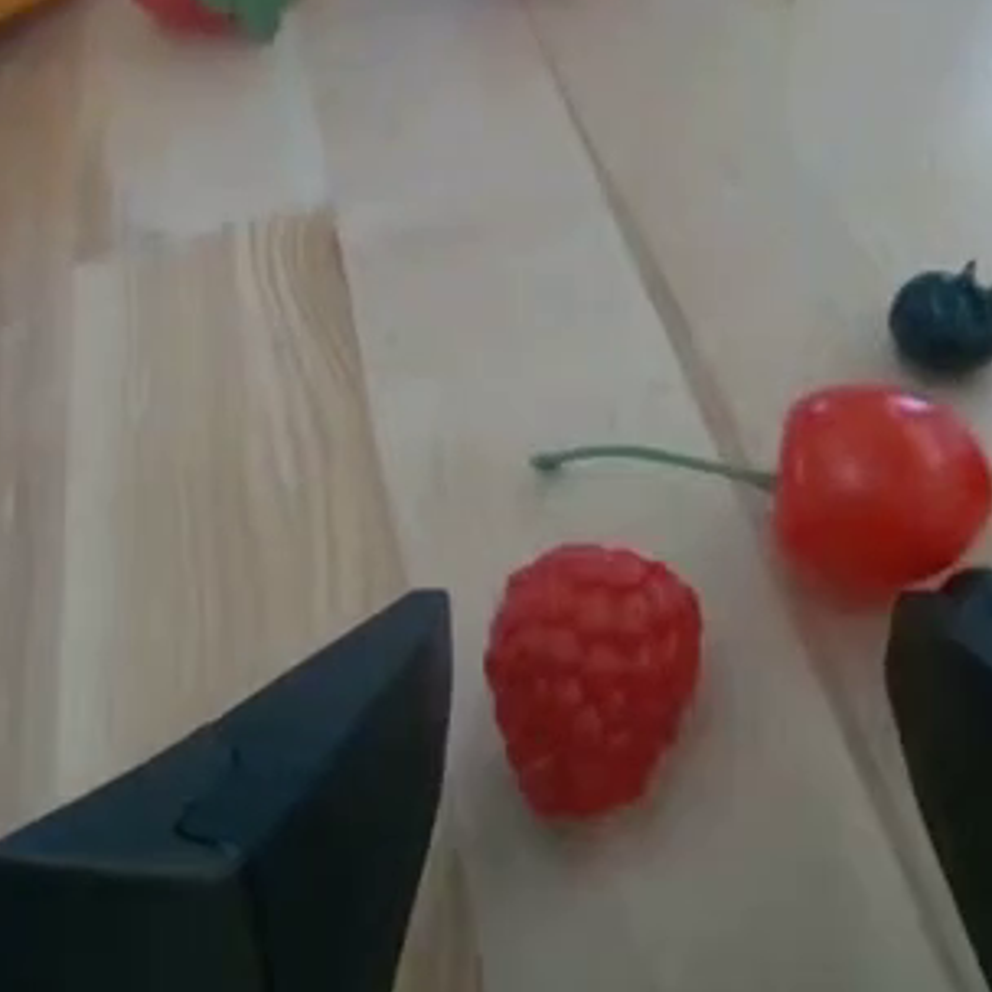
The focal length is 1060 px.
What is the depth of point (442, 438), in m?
0.147
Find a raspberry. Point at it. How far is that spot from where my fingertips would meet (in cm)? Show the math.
Where the fingertips would meet: pixel (692, 639), depth ≈ 11.0 cm
Raspberry: pixel (592, 670), depth ≈ 10.5 cm
Forward = object depth − fingertip depth = 10.5 − 11.0 = -0.5 cm
Right of the fingertips ≈ -1.0 cm
Down from the fingertips ≈ 0.2 cm
Distance = √(forward² + right² + down²) = √((-0.5)² + (-1.0)² + 0.2²) = 1.1 cm
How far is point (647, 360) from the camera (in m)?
0.152
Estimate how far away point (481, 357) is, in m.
0.155
